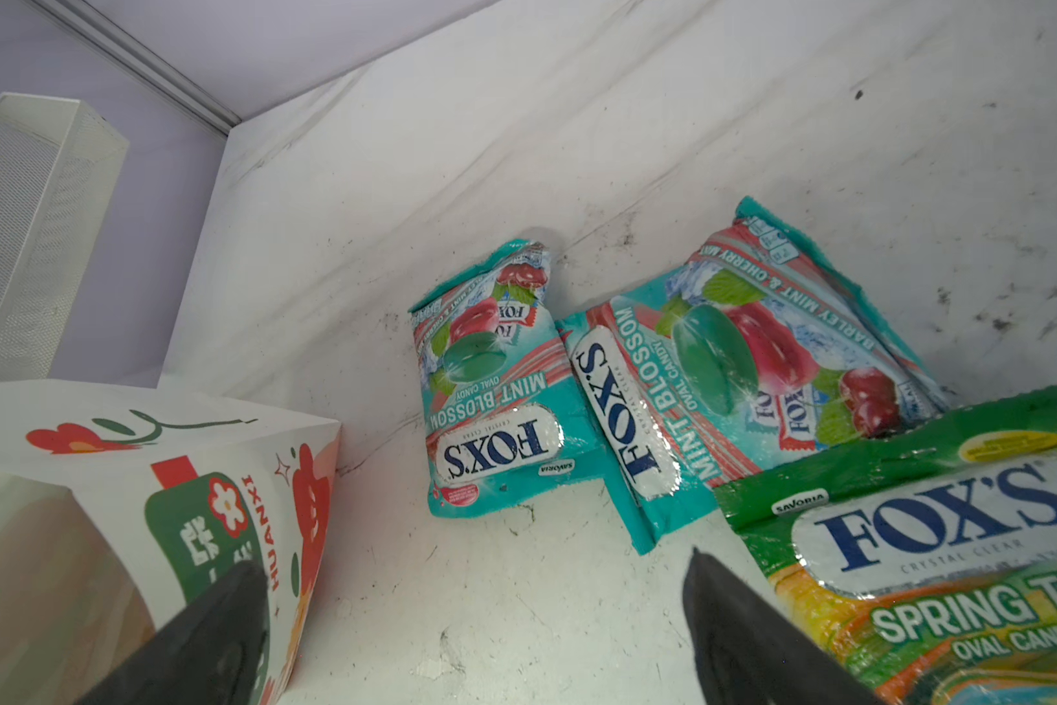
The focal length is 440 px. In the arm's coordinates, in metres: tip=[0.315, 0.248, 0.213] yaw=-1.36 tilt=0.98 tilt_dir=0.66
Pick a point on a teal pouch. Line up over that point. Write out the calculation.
Teal pouch: pixel (516, 440)
Spot straight below the gripper: (644, 538)
Error right in the picture ≈ -0.065 m
Error up in the picture ≈ 0.052 m
Picture right, in the arm's axes = (cos(yaw), sin(yaw)) = (cos(-1.36), sin(-1.36)) = (0.209, -0.978)
Picture up, in the arm's axes = (-sin(yaw), cos(yaw)) = (0.978, 0.209)
Move = error right × picture right + error up × picture up = -0.065 × (0.209, -0.978) + 0.052 × (0.978, 0.209) = (0.037, 0.074) m
New position = tip + move = (0.315, 0.248) + (0.037, 0.074) = (0.352, 0.322) m
Length of the move = √(0.037² + 0.074²) = 0.083 m
Already lined up (within 0.02 m)? 0.083 ≥ 0.02, so no
